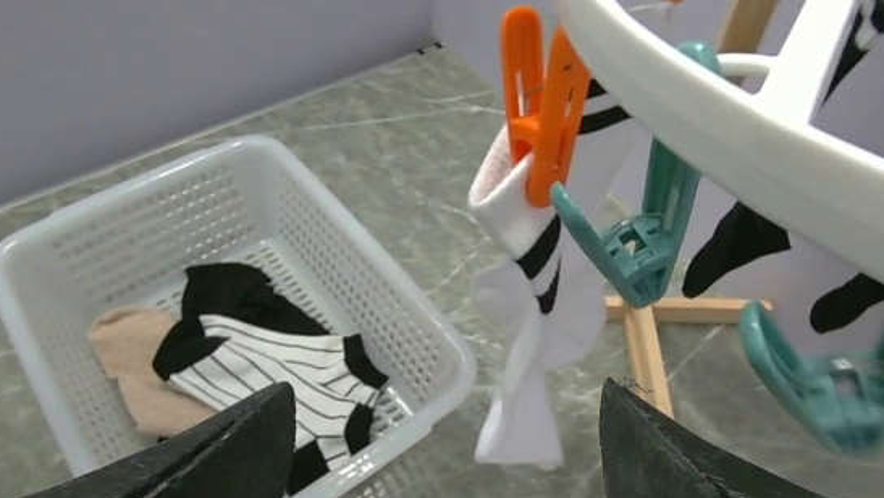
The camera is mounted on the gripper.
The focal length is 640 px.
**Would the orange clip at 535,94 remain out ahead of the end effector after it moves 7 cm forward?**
Yes.

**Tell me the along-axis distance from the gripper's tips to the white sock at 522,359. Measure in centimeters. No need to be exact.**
8

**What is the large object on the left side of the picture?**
A white plastic basket.

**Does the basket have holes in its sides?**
Yes, it does.

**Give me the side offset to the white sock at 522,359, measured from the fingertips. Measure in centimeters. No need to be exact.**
right: 3

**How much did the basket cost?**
Can't tell from the photo.

